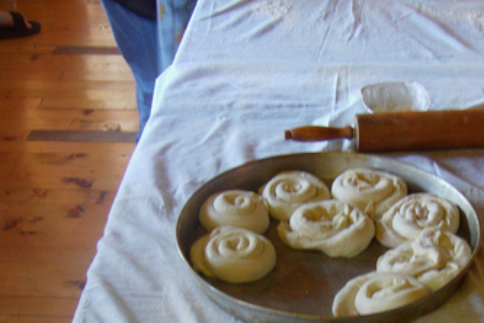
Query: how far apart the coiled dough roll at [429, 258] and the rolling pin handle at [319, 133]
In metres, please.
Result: 0.277
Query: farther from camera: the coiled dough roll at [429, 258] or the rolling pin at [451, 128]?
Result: rolling pin
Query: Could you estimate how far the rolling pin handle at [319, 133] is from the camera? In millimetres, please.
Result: 1471
